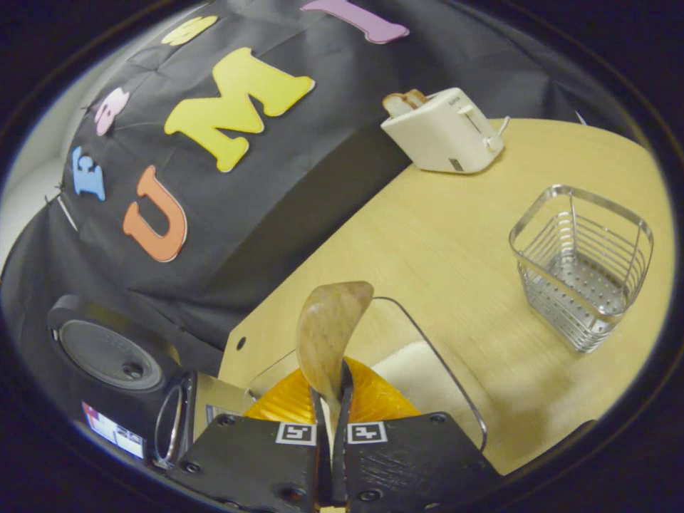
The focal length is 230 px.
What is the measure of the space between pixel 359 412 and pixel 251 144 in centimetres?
62.2

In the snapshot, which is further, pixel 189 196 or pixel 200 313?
pixel 200 313

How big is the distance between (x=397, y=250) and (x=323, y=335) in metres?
0.319

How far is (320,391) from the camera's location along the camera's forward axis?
0.094 metres

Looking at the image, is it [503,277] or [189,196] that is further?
[189,196]

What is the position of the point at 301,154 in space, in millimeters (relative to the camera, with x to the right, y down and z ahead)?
(-99, -287, 511)

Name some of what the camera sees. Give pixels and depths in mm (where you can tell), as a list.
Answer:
- wooden spoon (330, 335): 95 mm
- toaster (444, 132): 290 mm
- chopstick holder (578, 267)

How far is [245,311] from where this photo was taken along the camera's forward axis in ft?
2.582

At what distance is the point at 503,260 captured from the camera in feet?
0.722

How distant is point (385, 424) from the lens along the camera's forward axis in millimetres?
63

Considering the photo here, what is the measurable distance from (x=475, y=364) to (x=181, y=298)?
939 mm

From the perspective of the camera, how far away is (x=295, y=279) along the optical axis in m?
0.630

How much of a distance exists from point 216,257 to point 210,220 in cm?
13.9

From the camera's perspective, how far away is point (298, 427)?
6.1 centimetres

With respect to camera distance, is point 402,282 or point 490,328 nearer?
point 490,328

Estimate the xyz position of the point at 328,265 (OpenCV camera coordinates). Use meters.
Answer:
(-0.031, 0.024, 0.540)

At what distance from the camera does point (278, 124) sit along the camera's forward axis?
0.459 m

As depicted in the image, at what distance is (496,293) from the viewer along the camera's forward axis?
20.2 centimetres
